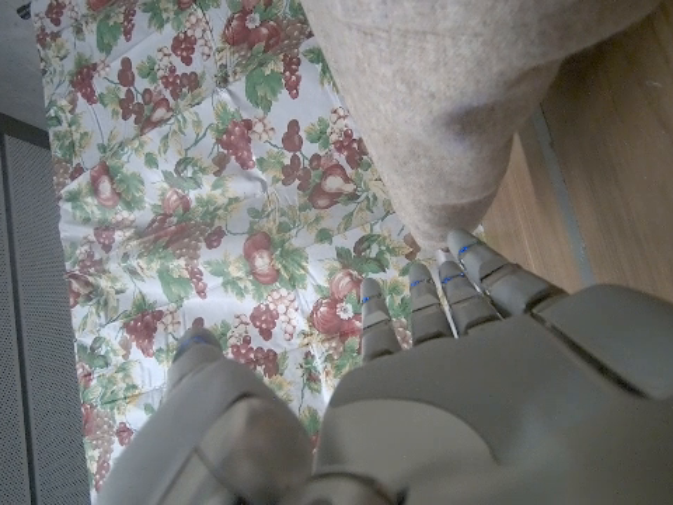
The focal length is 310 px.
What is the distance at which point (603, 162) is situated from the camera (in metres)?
0.183

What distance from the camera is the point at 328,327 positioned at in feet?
1.826

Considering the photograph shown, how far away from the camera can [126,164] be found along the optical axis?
685mm

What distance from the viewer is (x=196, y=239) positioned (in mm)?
611

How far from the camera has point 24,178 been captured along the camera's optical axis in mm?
1324

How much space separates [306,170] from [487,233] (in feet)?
1.121

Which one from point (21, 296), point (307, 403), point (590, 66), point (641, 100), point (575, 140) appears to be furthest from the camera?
point (21, 296)

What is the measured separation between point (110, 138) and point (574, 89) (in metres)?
0.860

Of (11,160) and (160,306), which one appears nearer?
(160,306)

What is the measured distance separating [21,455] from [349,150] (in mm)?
1442

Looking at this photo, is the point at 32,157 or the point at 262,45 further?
the point at 32,157

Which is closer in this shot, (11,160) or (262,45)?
(262,45)

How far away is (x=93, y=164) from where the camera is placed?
72.0 centimetres

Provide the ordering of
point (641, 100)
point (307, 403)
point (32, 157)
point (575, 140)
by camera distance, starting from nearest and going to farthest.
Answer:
point (641, 100) < point (575, 140) < point (307, 403) < point (32, 157)

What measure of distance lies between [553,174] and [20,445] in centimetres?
163.7

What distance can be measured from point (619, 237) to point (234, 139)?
629mm

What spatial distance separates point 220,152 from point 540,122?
577mm

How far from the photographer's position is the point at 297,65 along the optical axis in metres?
0.607

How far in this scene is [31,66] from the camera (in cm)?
117.8

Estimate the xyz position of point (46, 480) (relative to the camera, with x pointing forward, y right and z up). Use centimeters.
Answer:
(109.3, -102.2, -74.2)

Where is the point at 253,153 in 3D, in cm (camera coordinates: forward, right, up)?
(64.1, -16.8, 18.2)

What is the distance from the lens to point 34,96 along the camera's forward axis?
129.1 centimetres

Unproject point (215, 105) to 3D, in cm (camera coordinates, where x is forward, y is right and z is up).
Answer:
(64.3, -24.2, 26.9)
